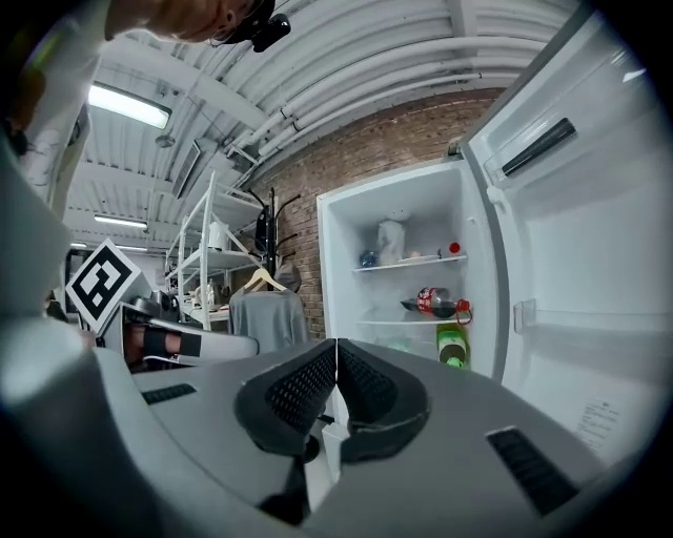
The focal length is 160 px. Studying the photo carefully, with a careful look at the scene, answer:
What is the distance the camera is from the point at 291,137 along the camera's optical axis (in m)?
1.252

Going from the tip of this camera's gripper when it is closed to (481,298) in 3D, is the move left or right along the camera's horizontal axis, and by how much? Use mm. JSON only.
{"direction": "right", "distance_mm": 394}

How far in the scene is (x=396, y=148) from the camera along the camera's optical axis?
0.951 m

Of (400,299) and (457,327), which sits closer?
(457,327)

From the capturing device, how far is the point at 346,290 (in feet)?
1.856

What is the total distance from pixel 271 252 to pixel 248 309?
13.06 inches

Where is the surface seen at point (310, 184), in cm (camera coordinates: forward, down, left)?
(132.7, -73.8, 23.7)

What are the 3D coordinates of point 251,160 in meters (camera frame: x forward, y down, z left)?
(1.510, -1.230, 0.987)

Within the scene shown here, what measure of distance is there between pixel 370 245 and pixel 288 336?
62.2 centimetres

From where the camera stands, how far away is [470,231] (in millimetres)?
366

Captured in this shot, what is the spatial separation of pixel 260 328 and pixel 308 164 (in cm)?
145.4

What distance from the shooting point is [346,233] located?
0.624 meters

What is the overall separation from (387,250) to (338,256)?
243mm

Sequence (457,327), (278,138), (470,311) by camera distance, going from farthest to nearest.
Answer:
(278,138), (457,327), (470,311)

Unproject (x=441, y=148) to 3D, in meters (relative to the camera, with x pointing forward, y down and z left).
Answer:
(0.798, -0.782, -0.691)

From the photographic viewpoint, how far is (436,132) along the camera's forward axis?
802 mm

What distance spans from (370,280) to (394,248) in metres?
0.237

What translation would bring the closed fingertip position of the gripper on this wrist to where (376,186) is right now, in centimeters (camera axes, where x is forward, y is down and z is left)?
(32.4, -28.7, -12.4)

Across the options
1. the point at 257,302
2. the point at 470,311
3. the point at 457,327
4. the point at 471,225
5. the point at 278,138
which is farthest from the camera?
the point at 278,138

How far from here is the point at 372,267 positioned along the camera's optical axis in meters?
0.606

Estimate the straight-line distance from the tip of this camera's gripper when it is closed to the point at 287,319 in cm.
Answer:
65.1

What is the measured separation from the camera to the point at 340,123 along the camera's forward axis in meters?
1.189

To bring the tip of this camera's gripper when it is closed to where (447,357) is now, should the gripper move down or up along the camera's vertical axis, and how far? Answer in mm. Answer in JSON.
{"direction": "down", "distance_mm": 237}

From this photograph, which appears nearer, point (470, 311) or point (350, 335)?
point (470, 311)

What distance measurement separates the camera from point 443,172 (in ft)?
1.134

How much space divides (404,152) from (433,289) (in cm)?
98.1

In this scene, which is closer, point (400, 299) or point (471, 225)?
point (471, 225)
